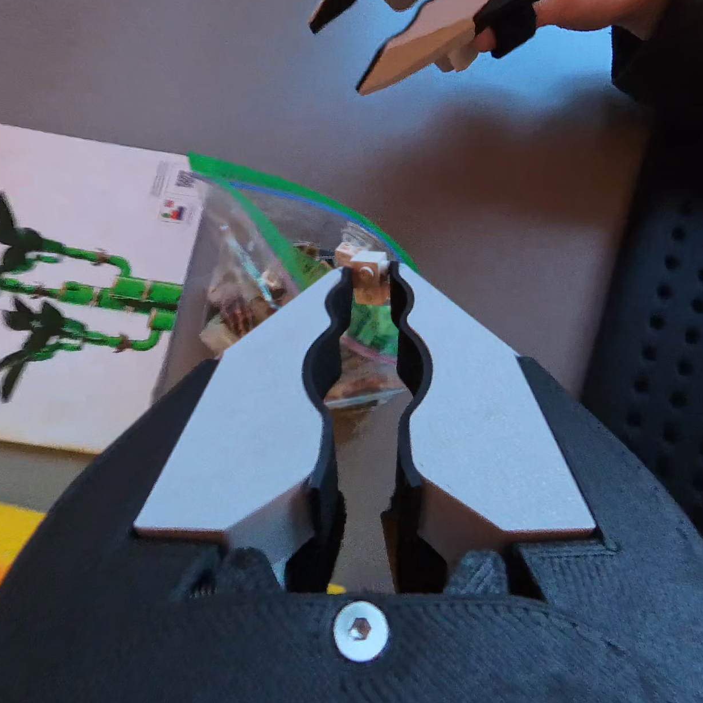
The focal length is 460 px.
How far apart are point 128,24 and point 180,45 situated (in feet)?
0.136

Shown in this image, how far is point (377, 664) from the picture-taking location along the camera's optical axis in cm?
5.1

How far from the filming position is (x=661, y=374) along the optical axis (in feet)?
0.904

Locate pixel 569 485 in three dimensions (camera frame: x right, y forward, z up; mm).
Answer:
(33, 70, -20)

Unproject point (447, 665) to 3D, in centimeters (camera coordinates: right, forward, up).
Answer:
(1.0, 5.0, -3.2)

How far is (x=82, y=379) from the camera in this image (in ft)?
0.941

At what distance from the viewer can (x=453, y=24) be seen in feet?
0.676

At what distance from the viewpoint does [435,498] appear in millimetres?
71

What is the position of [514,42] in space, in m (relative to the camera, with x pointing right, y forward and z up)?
(0.089, 0.230, 0.168)

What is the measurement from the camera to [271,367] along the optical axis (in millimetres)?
95

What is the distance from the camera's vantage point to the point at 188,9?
0.325 meters

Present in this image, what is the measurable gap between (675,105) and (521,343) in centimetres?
19.0

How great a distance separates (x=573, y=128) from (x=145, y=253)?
12.40 inches

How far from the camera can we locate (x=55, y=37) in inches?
12.58

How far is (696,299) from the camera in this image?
282 mm
